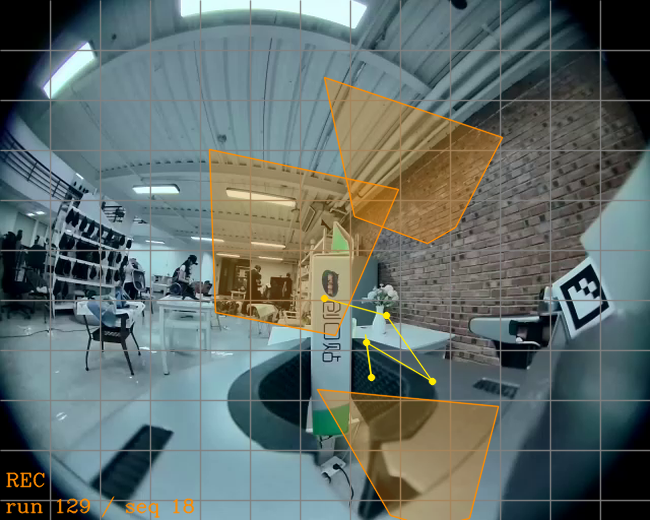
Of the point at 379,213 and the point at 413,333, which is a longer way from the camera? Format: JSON {"result": "point at 379,213"}
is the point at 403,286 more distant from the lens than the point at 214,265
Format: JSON {"result": false}
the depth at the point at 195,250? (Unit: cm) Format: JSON {"result_cm": 400}
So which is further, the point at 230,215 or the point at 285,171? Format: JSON {"result": "point at 230,215"}
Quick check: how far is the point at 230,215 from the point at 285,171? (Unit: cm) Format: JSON {"result_cm": 231}
